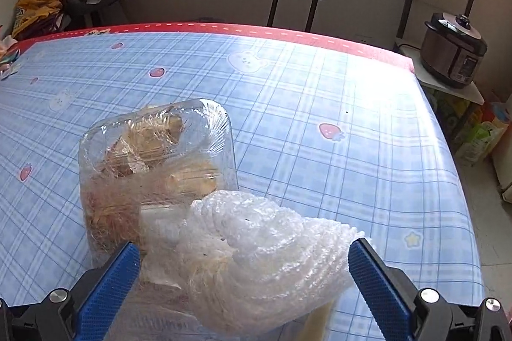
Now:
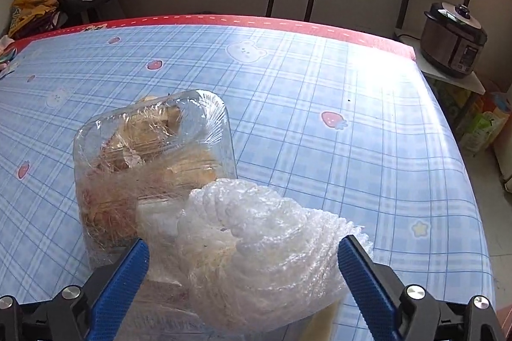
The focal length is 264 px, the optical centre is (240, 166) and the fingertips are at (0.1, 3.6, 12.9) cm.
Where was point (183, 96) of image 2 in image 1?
[187, 106]
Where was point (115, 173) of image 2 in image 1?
[119, 179]
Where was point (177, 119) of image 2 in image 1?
[180, 129]
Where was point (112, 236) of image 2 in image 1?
[115, 239]
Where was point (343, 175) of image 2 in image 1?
[339, 186]
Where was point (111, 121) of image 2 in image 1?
[116, 127]
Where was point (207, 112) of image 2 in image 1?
[211, 122]
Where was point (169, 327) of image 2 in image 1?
[168, 328]
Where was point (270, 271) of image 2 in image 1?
[263, 281]
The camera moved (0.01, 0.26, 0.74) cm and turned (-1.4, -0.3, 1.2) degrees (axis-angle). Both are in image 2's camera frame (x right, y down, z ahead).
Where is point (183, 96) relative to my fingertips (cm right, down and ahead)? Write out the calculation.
In image 1: (187, 106)
Lens distortion: small
Without the rotation = (187, 106) rotated by (1.4, 0.3, -1.2) degrees = (187, 100)
Disparity in x = 187 − 183 = 4 px, too small to triangulate
Depth by eye ≈ 14.5 cm
Right of the camera ≈ -3.3 cm
Down from the camera ≈ -4.0 cm
Offset = (right, down, depth) − fingertips = (-3.3, -4.0, 14.5) − (0.1, 3.6, 12.9) = (-3.4, -7.6, 1.6) cm
Between the fingers? no
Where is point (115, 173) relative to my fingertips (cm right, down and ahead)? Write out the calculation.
In image 1: (119, 179)
Lens distortion: too large to triangulate
Depth by eye ≈ 13.7 cm
Right of the camera ≈ -7.1 cm
Down from the camera ≈ 0.4 cm
Offset = (right, down, depth) − fingertips = (-7.1, 0.4, 13.7) − (0.1, 3.6, 12.9) = (-7.2, -3.2, 0.8) cm
Between the fingers? no
